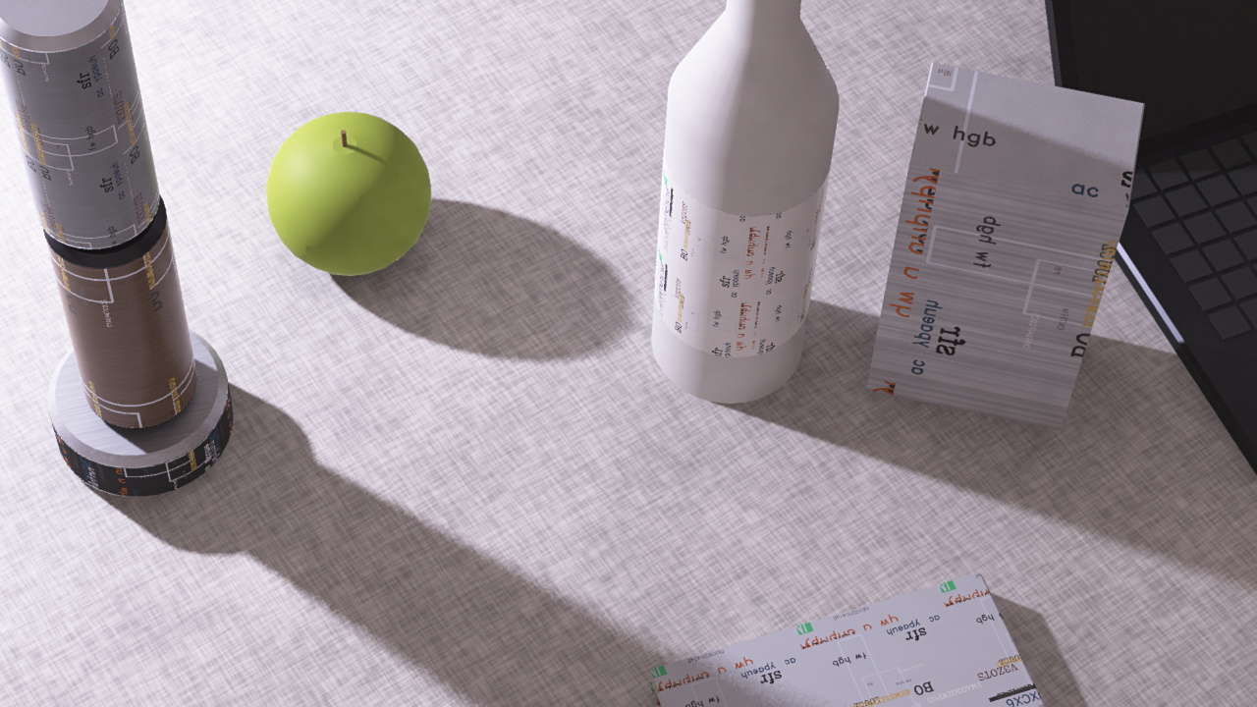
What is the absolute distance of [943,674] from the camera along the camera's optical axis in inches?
45.97

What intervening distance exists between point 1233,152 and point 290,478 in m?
0.523

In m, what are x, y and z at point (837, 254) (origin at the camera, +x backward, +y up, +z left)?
(-1.321, 0.051, -0.107)

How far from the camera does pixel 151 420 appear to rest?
1.197 meters

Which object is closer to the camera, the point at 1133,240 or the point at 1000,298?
the point at 1000,298

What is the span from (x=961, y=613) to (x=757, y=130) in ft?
0.824

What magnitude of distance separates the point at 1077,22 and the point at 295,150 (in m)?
0.401

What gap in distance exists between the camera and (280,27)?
4.587 ft

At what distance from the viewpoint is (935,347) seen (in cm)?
123.1

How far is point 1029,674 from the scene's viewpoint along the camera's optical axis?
1.170 meters

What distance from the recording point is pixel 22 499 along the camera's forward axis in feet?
4.009

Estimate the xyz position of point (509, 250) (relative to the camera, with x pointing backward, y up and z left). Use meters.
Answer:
(-1.316, 0.053, 0.061)

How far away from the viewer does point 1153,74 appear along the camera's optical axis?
1.334m

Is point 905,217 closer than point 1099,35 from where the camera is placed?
Yes

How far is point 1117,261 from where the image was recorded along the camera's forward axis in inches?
52.00

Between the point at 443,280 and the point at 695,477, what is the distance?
0.563 ft

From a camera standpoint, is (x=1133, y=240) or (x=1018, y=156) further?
(x=1133, y=240)

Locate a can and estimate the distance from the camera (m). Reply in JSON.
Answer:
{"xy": [128, 326], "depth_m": 1.134}
